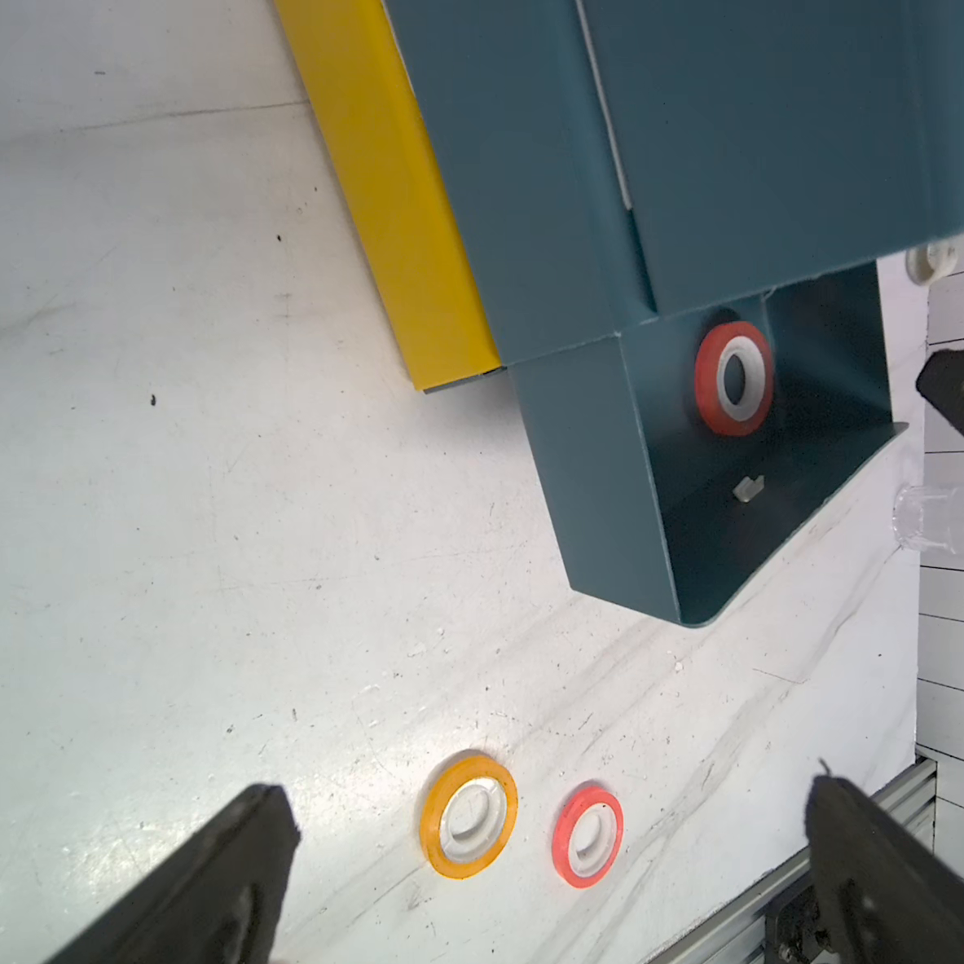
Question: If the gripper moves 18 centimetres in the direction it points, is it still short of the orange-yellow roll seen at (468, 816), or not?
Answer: no

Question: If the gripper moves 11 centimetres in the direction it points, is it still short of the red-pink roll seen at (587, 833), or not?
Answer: yes

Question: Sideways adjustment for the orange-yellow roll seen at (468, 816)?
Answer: It's 3.1 centimetres to the left.

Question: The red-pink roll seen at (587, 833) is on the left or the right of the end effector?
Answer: That's right.

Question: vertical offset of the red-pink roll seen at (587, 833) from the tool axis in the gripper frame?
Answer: 25.6 centimetres down in the tool frame.

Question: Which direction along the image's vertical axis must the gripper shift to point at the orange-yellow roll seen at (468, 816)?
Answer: Nudge it down.

